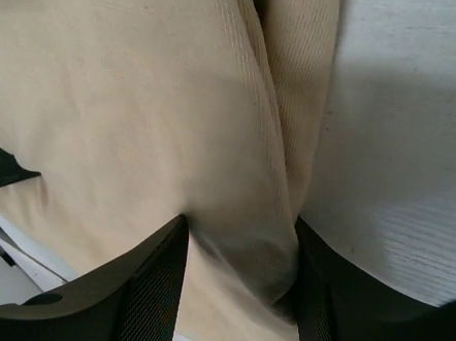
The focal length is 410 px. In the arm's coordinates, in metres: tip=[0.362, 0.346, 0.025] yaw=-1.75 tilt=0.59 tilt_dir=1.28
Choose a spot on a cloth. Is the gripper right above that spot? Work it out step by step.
Cloth: pixel (147, 63)
Going straight down, the gripper lands at: (239, 222)
Error right in the picture ≈ -0.031 m
Error up in the picture ≈ 0.056 m
Picture right, in the arm's axes = (cos(yaw), sin(yaw)) = (cos(-1.75), sin(-1.75)) = (-0.178, -0.984)
Picture up, in the arm's axes = (-sin(yaw), cos(yaw)) = (0.984, -0.178)
Move = error right · picture right + error up · picture up = -0.031 · (-0.178, -0.984) + 0.056 · (0.984, -0.178) = (0.061, 0.021) m
Target = tip + move = (0.362, 0.346) + (0.061, 0.021) = (0.423, 0.367) m
Distance to move = √(0.061² + 0.021²) = 0.065 m
Lined up (within 0.02 m)? 0.065 ≥ 0.02, so no
